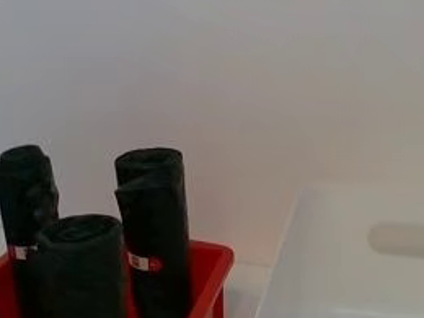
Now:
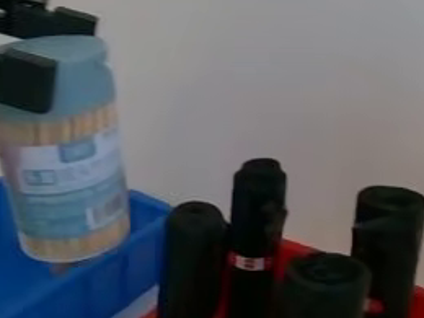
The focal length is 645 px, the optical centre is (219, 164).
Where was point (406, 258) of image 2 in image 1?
[173, 212]
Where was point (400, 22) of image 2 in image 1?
out of view
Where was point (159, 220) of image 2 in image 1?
out of view
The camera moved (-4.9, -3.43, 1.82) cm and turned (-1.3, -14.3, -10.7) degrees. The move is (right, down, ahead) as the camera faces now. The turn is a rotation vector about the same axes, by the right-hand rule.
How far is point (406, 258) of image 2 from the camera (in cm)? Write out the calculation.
In image 1: (173, 212)
Lens distortion: small
With the camera's turn undone = (173, 212) rotated by (1.3, 14.3, 10.7) degrees = (327, 204)
Parallax in x = 327 − 406 = -79 px
Pixels from centre = 327 − 219 = 108 px
Depth = (focal length × move right − pixels from centre × move ahead) ÷ parallax = (645 × (-4.9) − 108 × 1.82) ÷ (-79) = (-3160.5 − 196.56) ÷ (-79) = -3357.06 ÷ (-79) = 42.5 cm
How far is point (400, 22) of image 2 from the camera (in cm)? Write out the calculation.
In image 1: out of view, so can't triangulate
Depth by eye ≈ 53.1 cm
